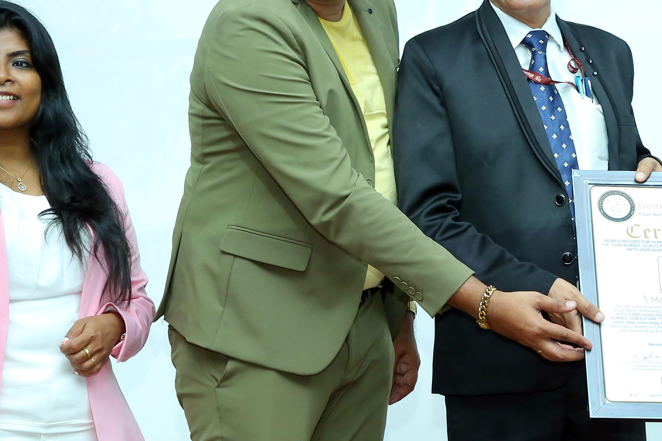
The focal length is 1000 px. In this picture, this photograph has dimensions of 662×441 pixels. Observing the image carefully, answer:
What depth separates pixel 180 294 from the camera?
6.86 ft

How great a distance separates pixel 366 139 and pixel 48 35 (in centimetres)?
69

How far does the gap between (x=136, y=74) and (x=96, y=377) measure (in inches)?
64.3

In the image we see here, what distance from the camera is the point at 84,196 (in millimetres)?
2124

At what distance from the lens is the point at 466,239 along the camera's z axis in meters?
1.95

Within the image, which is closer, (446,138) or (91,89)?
(446,138)

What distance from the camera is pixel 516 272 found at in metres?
1.92

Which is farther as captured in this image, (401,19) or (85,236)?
(401,19)

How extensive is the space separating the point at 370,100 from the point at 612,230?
590mm

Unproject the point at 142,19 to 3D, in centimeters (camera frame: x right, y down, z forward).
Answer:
(-64, -68, 347)

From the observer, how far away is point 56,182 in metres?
2.12

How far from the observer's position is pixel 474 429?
2003 mm

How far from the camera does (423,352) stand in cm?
347

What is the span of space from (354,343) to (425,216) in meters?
0.31

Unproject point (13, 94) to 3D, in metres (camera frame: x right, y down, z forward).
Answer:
(-0.64, -0.26, 2.10)

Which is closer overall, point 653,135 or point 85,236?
point 85,236

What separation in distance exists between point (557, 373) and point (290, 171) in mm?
661

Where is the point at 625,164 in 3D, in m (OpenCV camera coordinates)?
(0.62, -0.12, 2.08)

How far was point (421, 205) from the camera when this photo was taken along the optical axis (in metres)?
1.98

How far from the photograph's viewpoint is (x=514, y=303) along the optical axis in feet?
6.10

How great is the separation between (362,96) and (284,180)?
1.12 feet
